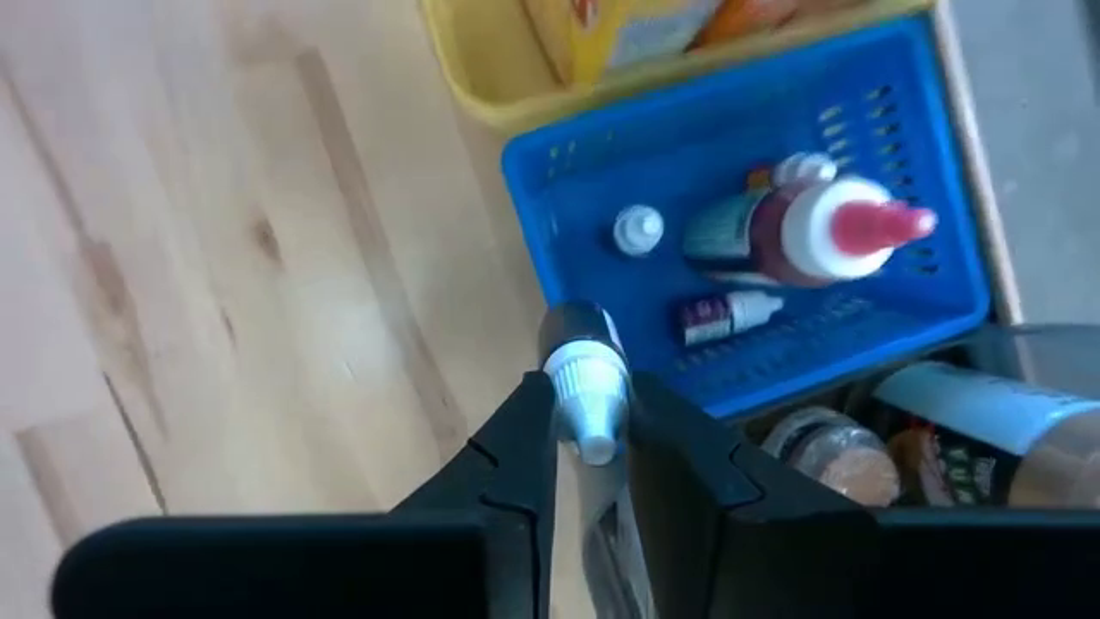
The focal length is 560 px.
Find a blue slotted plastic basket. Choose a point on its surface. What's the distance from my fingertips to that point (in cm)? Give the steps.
Where the fingertips would meet: pixel (600, 402), depth ≈ 10.9 cm
Blue slotted plastic basket: pixel (843, 97), depth ≈ 21.6 cm
Ahead = object depth − fingertip depth = 21.6 − 10.9 = 10.7 cm
Right of the fingertips ≈ 10.5 cm
Down from the fingertips ≈ -10.0 cm
Straight-line distance = √(ahead² + right² + down²) = √(10.7² + 10.5² + (-10.0)²) = 18.0 cm
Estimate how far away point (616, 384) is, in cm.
10.1
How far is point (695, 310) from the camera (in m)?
0.234
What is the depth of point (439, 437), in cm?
24.7
